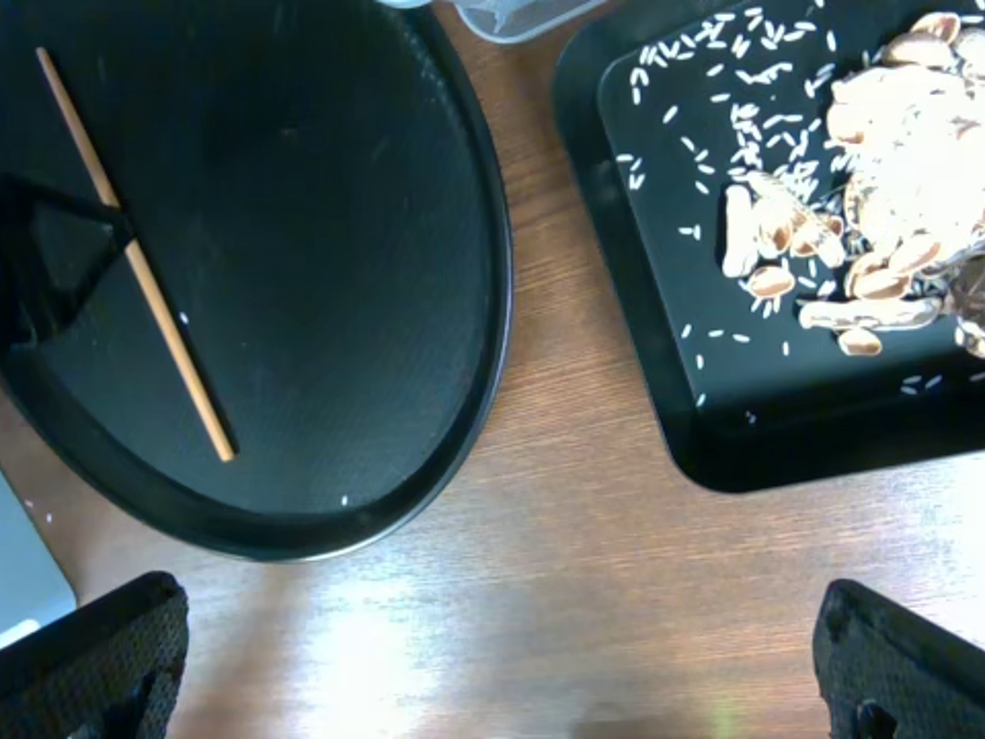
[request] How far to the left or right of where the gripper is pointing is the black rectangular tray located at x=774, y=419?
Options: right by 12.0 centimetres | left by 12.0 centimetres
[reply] right by 12.0 centimetres
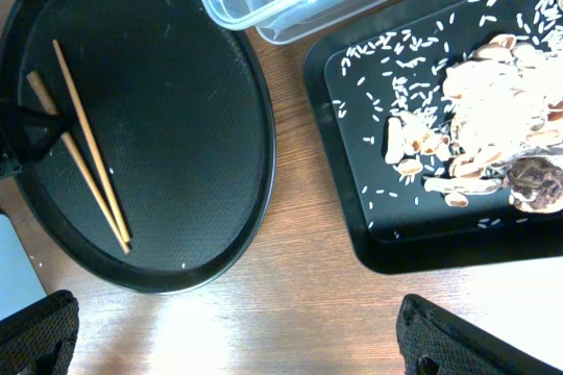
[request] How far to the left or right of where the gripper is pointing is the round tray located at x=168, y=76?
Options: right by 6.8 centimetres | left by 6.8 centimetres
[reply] left by 6.8 centimetres
